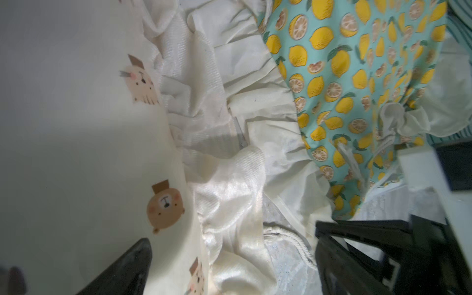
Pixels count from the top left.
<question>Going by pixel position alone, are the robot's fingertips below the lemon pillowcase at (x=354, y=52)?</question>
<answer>Yes.</answer>
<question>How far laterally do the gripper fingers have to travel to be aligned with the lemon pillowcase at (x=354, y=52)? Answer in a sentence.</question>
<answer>Compared with the fingertips, the lemon pillowcase at (x=354, y=52) sits off to the side by 5.6in right.</answer>
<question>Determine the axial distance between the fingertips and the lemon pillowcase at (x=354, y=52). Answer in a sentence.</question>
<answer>Along the tool axis, the lemon pillowcase at (x=354, y=52) sits beyond the tool tip by 6.3in.</answer>
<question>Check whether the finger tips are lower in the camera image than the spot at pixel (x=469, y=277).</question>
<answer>No.</answer>
